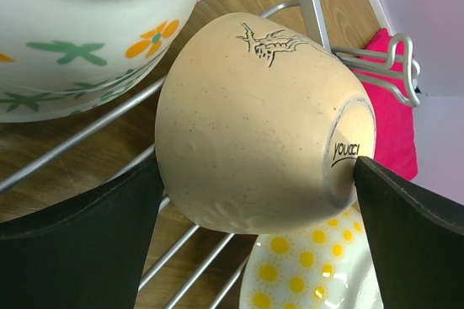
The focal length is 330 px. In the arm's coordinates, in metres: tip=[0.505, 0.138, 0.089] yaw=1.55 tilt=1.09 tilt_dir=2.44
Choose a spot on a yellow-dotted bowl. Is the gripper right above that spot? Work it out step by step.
Yellow-dotted bowl: at (313, 273)
Spot straight below the gripper: (258, 165)
Gap right in the image ≈ 0.036 m
Gap up in the image ≈ -0.067 m
Image right, in the arm's axes = (cos(yaw), sin(yaw)) = (cos(1.55), sin(1.55)) = (0.021, 1.000)
Image up, in the arm's axes = (-sin(yaw), cos(yaw)) = (-1.000, 0.021)
Move = gap right × image right + gap up × image up = 0.036 × (0.021, 1.000) + (-0.067) × (-1.000, 0.021) = (0.068, 0.035) m
Target = tip + move = (0.505, 0.138) + (0.068, 0.035) = (0.573, 0.173) m
Distance to move = √(0.068² + 0.035²) = 0.076 m
Lined up (within 0.02 m)? 0.076 ≥ 0.02, so no
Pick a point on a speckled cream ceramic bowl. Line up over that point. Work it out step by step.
Speckled cream ceramic bowl: at (264, 124)
Spot straight below the gripper: (258, 165)
Gap right in the image ≈ -0.019 m
Gap up in the image ≈ 0.022 m
Image right, in the arm's axes = (cos(yaw), sin(yaw)) = (cos(1.55), sin(1.55)) = (0.021, 1.000)
Image up, in the arm's axes = (-sin(yaw), cos(yaw)) = (-1.000, 0.021)
Move = gap right × image right + gap up × image up = -0.019 × (0.021, 1.000) + 0.022 × (-1.000, 0.021) = (-0.022, -0.019) m
Target = tip + move = (0.505, 0.138) + (-0.022, -0.019) = (0.483, 0.119) m
Distance to move = √((-0.022)² + (-0.019)²) = 0.029 m
Lined up before the move (within 0.02 m)? 0.029 ≥ 0.02, so no
